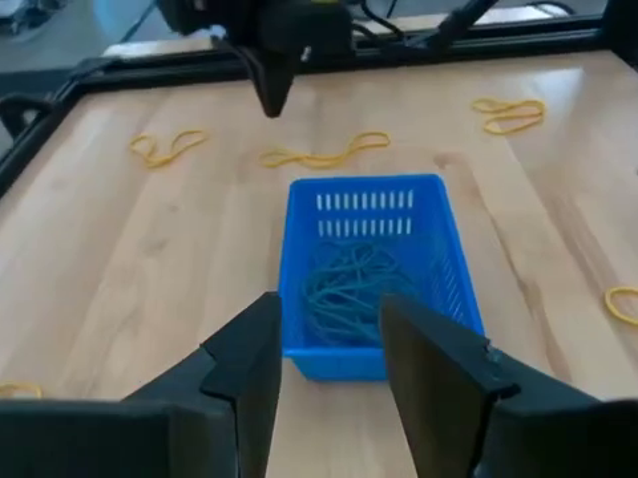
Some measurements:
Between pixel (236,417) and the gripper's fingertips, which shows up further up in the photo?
the gripper's fingertips

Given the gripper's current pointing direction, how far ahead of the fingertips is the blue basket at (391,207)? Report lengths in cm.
23 cm

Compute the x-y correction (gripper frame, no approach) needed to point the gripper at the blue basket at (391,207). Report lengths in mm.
right: 66 mm, then down: 33 mm

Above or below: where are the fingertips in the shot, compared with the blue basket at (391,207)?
below

